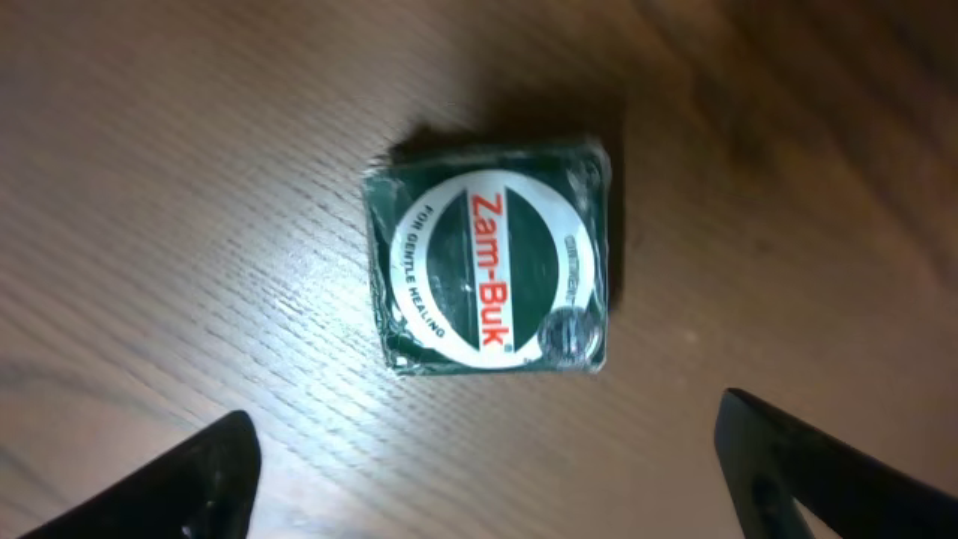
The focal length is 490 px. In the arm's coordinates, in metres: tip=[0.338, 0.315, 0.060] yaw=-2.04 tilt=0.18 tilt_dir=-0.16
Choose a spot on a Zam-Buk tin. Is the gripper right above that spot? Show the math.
Zam-Buk tin: at (490, 258)
Going straight down, the gripper lands at: (483, 358)
Error right in the image ≈ 0.001 m
Error up in the image ≈ 0.029 m
Image right, in the arm's axes = (cos(yaw), sin(yaw)) = (cos(-2.04), sin(-2.04)) = (-0.452, -0.892)
Image up, in the arm's axes = (-sin(yaw), cos(yaw)) = (0.892, -0.452)
Move = error right × image right + error up × image up = 0.001 × (-0.452, -0.892) + 0.029 × (0.892, -0.452) = (0.025, -0.014) m
Target = tip + move = (0.338, 0.315) + (0.025, -0.014) = (0.363, 0.301) m
Length of the move = √(0.025² + (-0.014)²) = 0.029 m
Lined up (within 0.02 m)? 0.029 ≥ 0.02, so no
